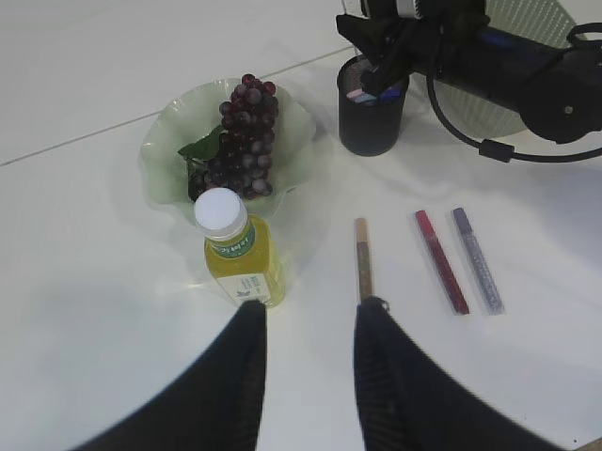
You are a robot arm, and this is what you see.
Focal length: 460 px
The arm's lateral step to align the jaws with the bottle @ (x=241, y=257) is 5.7 cm left.
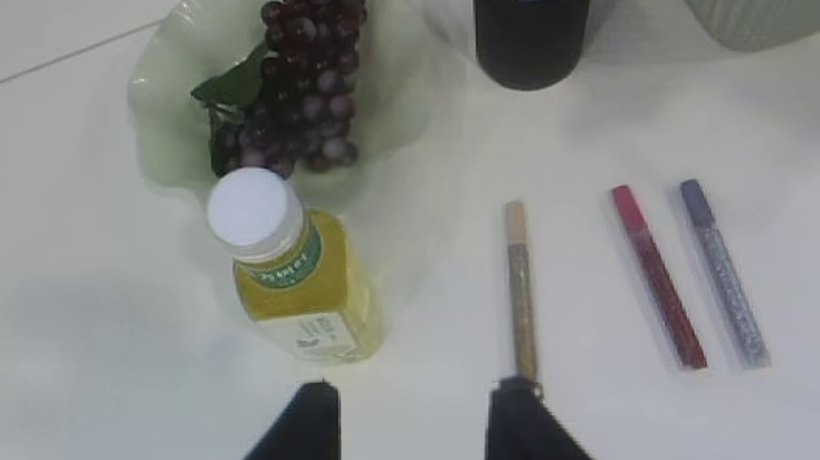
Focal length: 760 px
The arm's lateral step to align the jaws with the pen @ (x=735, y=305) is 20.7 cm right.
